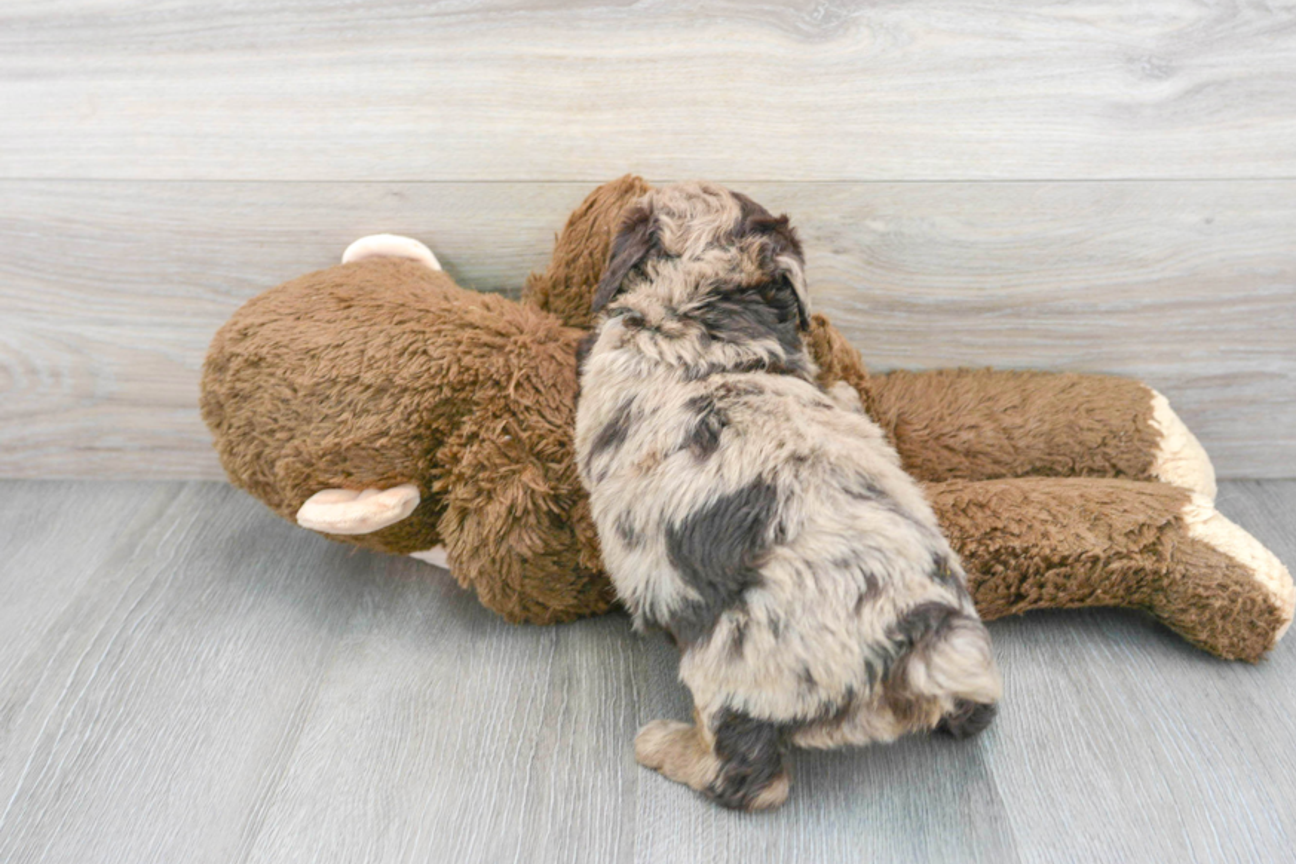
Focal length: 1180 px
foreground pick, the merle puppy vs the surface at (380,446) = the merle puppy
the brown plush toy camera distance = 65.3 cm
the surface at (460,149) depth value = 73.9 cm
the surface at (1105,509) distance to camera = 68.6 cm
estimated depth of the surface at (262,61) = 72.1 cm
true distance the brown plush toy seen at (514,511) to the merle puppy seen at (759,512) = 15.9 cm
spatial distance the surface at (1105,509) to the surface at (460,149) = 44.7 cm
